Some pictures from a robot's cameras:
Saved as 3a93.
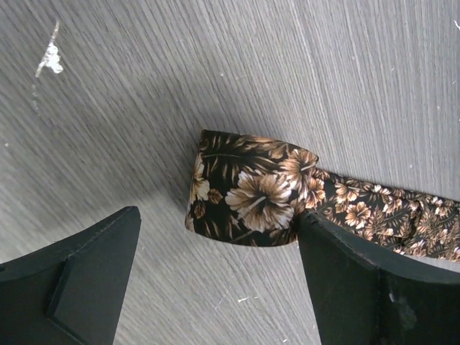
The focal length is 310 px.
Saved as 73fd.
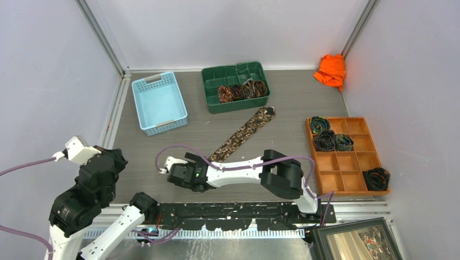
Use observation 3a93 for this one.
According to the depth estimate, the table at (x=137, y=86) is 0.144 metres from the camera.
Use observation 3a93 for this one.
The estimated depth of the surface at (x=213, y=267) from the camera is 0.202 metres.
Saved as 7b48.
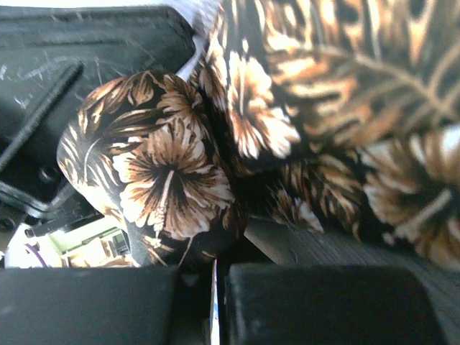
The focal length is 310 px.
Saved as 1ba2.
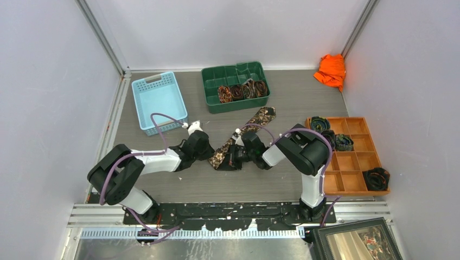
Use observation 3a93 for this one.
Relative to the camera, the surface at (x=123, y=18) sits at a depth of 0.133 metres.
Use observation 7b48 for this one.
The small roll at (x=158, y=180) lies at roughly 0.078 metres from the camera.
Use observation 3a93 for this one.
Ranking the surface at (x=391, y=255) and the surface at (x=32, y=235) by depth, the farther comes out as the surface at (x=32, y=235).
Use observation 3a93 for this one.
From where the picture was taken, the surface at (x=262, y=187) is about 0.134 metres away.
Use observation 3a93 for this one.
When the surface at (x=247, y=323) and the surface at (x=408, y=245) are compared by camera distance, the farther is the surface at (x=408, y=245).
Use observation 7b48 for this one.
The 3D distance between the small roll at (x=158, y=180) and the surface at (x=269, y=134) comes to 0.031 metres.
